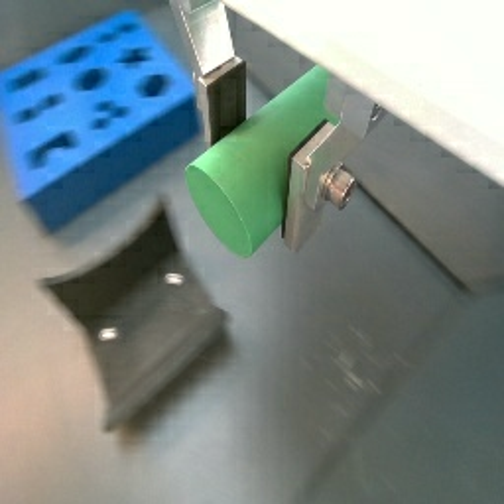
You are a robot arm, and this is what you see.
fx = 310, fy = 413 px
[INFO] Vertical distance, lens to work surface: 29 cm
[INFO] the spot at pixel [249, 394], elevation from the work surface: 0 cm
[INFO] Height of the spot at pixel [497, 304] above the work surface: 3 cm
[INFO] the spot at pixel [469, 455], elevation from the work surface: 6 cm
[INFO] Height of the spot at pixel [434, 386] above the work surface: 3 cm
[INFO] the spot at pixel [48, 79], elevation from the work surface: 5 cm
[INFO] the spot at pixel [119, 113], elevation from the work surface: 4 cm
